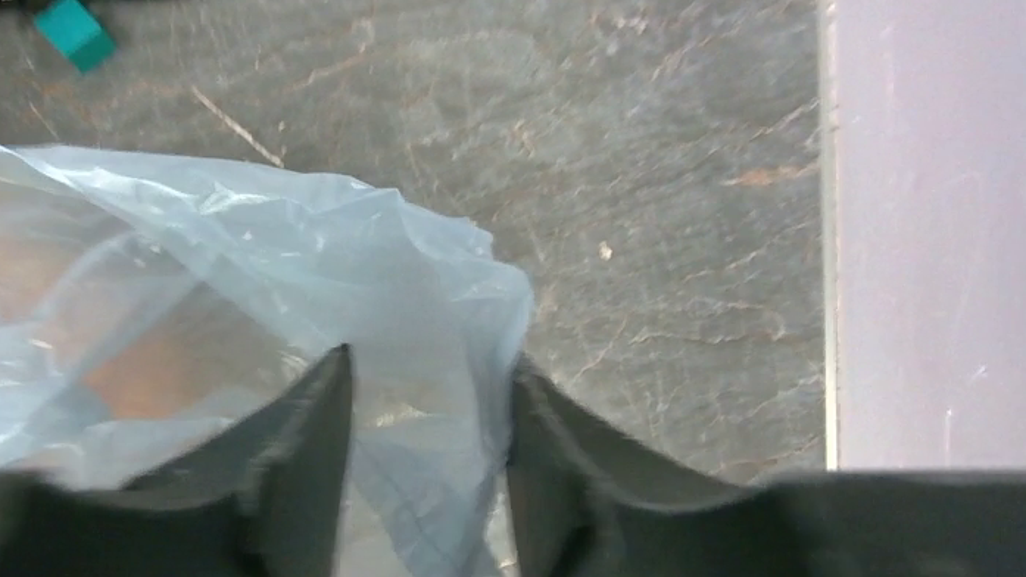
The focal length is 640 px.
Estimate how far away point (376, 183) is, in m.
0.377
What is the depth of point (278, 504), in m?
0.076
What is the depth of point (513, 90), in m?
0.393
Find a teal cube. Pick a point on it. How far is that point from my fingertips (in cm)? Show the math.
Where the fingertips would meet: at (424, 359), depth ≈ 15.0 cm
Teal cube: at (68, 24), depth ≈ 33.6 cm
Ahead = object depth − fingertip depth = 33.6 − 15.0 = 18.6 cm
Right of the fingertips ≈ -19.2 cm
Down from the fingertips ≈ -15.7 cm
Distance = √(ahead² + right² + down²) = √(18.6² + (-19.2)² + (-15.7)²) = 31.0 cm
